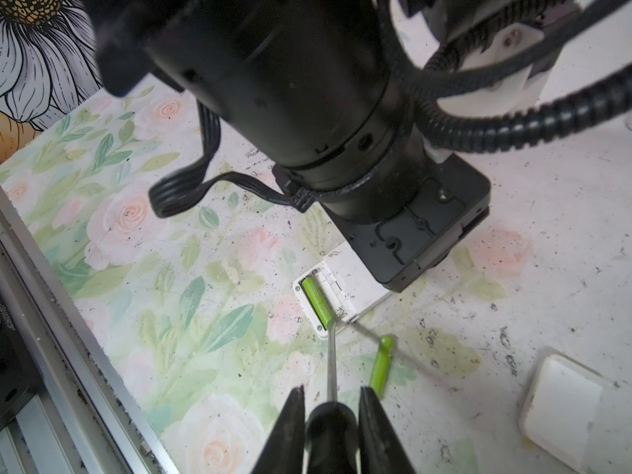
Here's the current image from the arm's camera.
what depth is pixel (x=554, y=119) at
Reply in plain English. Close to 0.068 m.
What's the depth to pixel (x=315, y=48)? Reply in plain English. Close to 0.066 m.
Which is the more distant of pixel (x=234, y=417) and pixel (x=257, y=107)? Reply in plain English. Pixel (x=234, y=417) is further away.
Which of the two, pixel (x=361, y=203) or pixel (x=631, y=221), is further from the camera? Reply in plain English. Pixel (x=631, y=221) is the more distant one.
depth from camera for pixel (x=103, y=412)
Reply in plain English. Estimated at 0.235 m.
